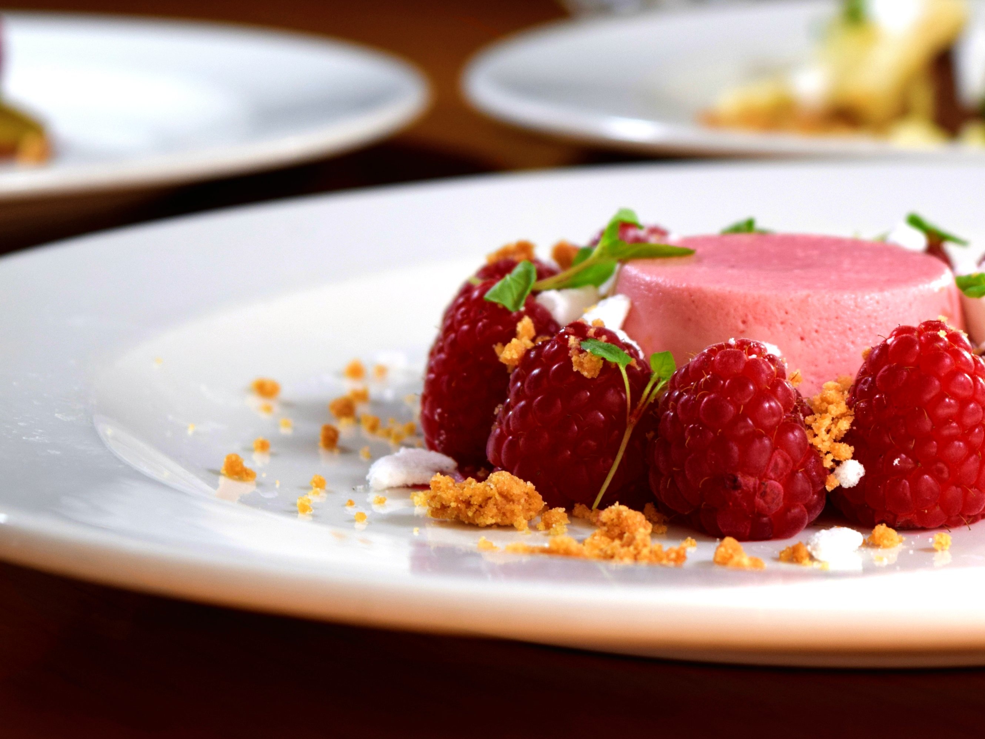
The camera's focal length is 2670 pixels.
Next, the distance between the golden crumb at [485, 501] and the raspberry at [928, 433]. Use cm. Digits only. 6
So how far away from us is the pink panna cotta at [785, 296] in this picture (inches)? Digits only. 15
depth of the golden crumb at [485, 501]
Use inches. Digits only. 13
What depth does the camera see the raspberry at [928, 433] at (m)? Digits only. 0.33
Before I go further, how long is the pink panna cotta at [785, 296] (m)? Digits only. 0.05
